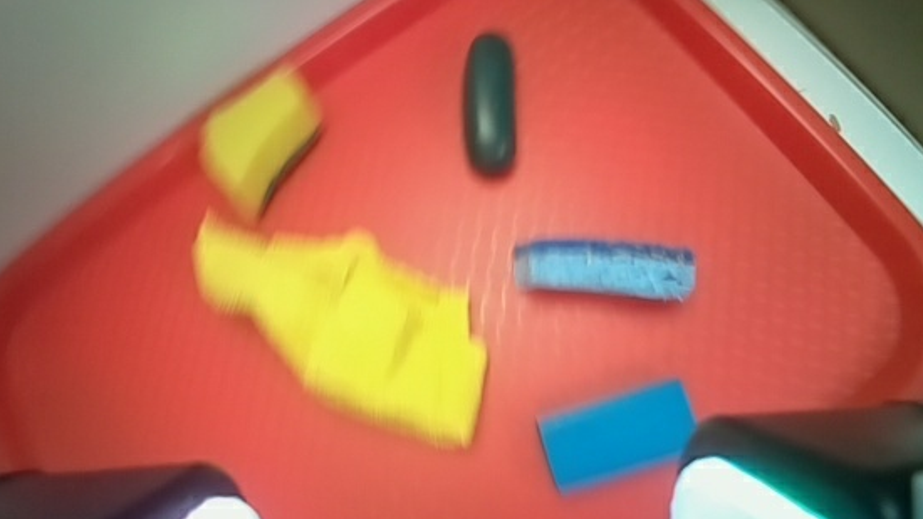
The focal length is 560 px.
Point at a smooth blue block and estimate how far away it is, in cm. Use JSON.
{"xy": [620, 435], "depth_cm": 22.7}
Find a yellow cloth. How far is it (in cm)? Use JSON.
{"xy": [403, 377], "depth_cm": 23.3}
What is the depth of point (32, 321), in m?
0.272
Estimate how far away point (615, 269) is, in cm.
23.3
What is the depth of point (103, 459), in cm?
25.3
